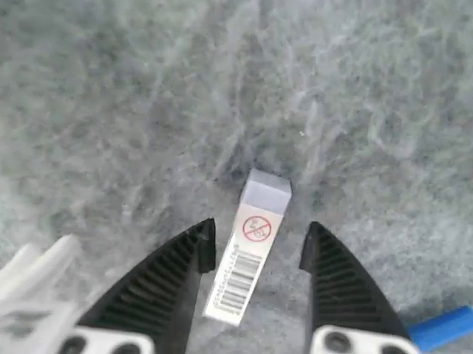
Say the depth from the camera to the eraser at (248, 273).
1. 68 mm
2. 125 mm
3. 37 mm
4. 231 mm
2
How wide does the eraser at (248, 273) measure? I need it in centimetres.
1.5 cm
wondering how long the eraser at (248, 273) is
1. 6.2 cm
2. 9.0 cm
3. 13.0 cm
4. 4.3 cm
1
